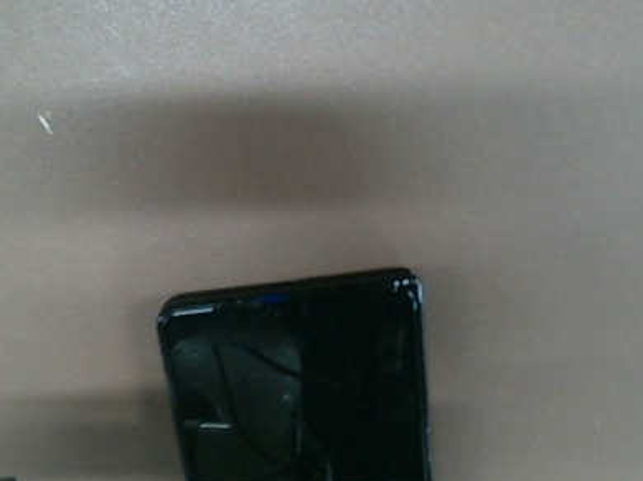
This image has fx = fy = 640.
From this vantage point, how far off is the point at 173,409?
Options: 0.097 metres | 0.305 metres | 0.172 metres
0.172 metres
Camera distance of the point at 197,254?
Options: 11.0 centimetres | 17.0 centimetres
17.0 centimetres
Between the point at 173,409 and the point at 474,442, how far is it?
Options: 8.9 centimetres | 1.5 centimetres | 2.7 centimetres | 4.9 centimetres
8.9 centimetres
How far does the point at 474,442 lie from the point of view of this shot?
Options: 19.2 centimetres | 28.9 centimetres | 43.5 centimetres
19.2 centimetres
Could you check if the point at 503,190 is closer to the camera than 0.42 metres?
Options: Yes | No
Yes
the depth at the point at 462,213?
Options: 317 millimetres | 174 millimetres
174 millimetres
